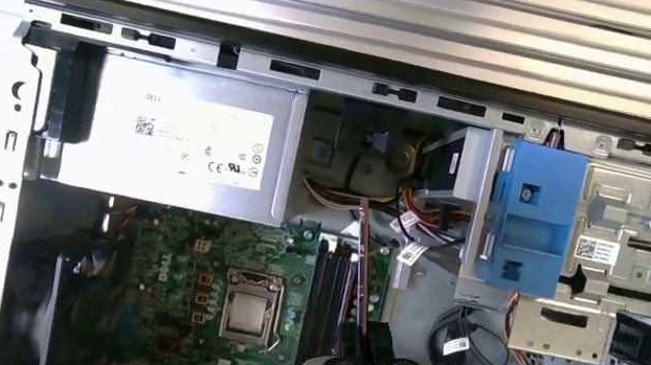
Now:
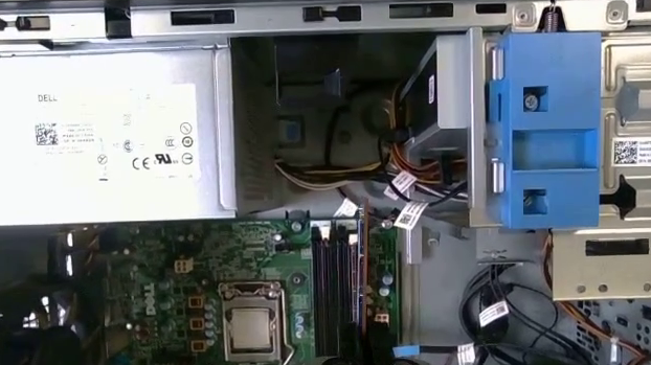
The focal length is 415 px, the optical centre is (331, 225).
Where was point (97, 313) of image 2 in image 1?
[124, 271]
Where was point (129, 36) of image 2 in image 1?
[234, 68]
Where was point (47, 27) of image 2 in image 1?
[172, 47]
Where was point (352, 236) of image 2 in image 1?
[354, 255]
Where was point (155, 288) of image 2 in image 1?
[172, 258]
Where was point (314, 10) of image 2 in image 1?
[382, 87]
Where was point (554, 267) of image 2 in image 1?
[514, 320]
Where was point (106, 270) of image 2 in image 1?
[137, 235]
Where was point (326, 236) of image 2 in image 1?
[332, 250]
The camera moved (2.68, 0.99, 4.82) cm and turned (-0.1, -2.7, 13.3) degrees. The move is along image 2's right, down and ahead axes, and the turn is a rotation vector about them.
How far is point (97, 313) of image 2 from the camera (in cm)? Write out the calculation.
Match in image 1: (124, 271)
Lens distortion: small
Without the rotation = (124, 271) rotated by (0.1, 2.7, -13.3) degrees = (163, 312)
Disparity in x = 163 - 97 = 66 px
Pixels from centre = 163 - 331 = -168 px
Depth = (focal length * move right - pixels from centre * move ahead) / disparity = (415 * 2.68 - (-168) * 4.82) / 66 = (1112.2 - (-809.76)) / 66 = 1921.96 / 66 = 29.1 cm
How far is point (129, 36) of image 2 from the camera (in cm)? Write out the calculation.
Match in image 1: (234, 68)
Lens distortion: small
Without the rotation = (234, 68) rotated by (0.1, 2.7, -13.3) degrees = (221, 93)
Disparity in x = 221 - 129 = 92 px
Pixels from centre = 221 - 331 = -110 px
Depth = (focal length * move right - pixels from centre * move ahead) / disparity = (415 * 2.68 - (-110) * 4.82) / 92 = (1112.2 - (-530.2)) / 92 = 1642.4 / 92 = 17.9 cm
